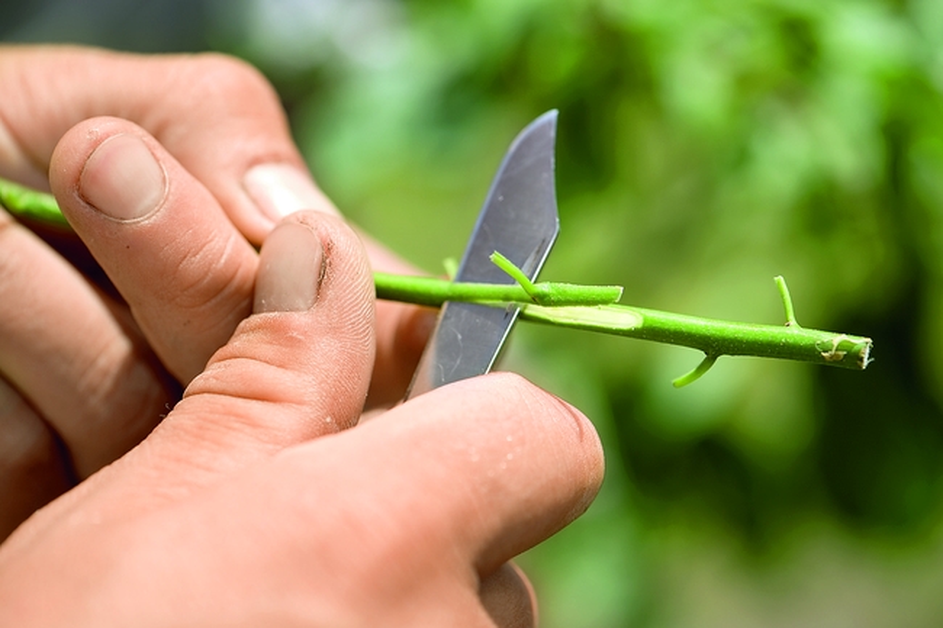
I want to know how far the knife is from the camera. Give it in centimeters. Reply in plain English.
I'd estimate 20.3 centimeters.

